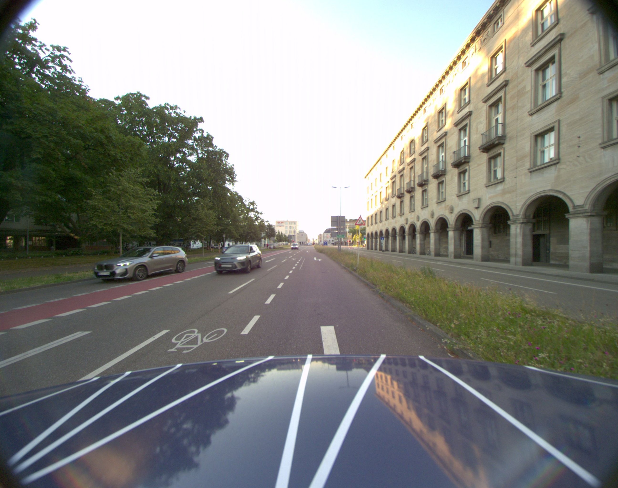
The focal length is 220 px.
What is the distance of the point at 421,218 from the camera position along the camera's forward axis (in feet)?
96.4

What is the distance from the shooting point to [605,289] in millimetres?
8850

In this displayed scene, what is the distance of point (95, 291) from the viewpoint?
8483 mm

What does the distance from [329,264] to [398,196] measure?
25.3m

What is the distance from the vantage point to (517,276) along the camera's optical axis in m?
12.2

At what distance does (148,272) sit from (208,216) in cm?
1541

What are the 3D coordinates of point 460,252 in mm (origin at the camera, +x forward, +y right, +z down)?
(26666, 18507, 738)

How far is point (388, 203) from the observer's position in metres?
41.9

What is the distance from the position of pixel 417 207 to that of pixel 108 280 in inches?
1278

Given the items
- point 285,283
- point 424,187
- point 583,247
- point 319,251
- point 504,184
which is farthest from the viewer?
point 319,251

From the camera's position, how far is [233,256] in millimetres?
11851

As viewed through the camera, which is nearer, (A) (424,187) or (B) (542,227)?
(B) (542,227)

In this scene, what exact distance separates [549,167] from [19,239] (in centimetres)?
7507

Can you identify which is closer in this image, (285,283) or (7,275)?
(285,283)

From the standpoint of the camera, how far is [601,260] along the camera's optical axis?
37.7 feet

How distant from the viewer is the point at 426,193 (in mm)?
28769

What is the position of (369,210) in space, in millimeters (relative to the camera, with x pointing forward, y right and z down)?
(55923, 15387, -9266)

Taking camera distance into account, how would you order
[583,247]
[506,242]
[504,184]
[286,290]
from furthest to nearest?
1. [506,242]
2. [504,184]
3. [583,247]
4. [286,290]

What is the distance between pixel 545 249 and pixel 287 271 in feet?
68.4

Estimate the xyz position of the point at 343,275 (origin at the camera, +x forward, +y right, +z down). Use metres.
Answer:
(10.79, 1.68, 1.46)

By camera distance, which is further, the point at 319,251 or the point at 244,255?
the point at 319,251

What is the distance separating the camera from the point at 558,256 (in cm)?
1599

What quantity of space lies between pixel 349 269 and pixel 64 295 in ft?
38.3
